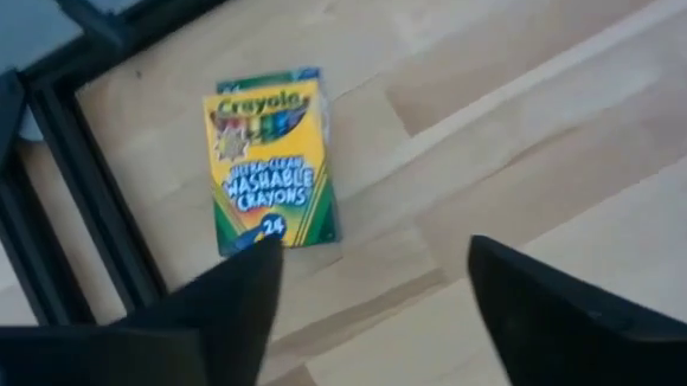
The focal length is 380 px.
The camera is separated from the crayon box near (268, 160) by 224 millimeters.
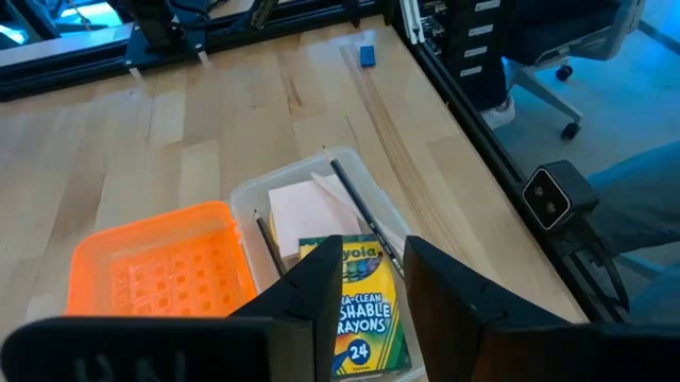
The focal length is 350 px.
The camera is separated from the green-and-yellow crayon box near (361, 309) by 252 millimeters.
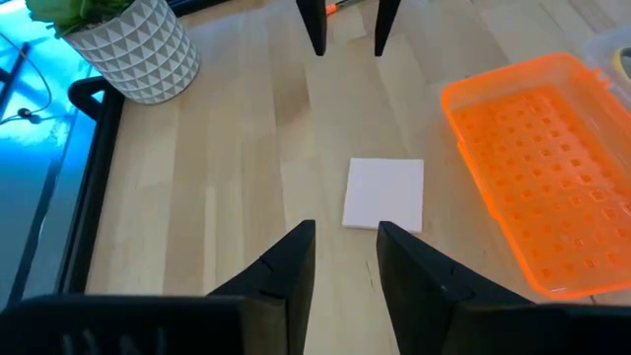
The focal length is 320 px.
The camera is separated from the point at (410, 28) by 424 millimeters.
